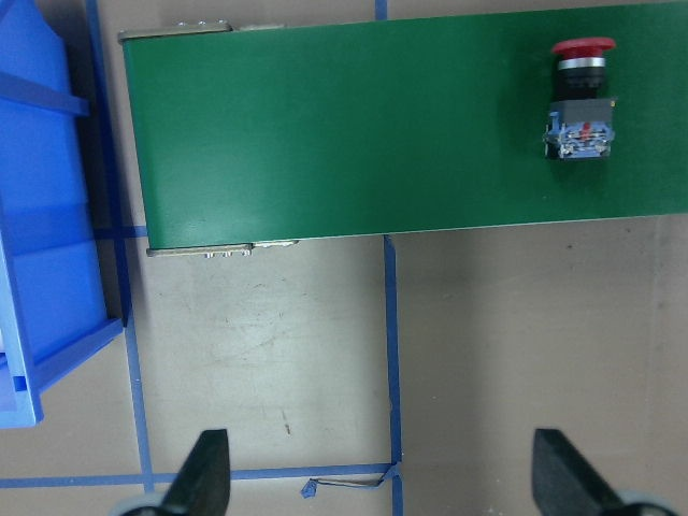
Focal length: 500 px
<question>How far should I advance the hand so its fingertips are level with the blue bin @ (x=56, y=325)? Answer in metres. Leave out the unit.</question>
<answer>0.207</answer>
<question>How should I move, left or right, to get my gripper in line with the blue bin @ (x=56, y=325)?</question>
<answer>left</answer>
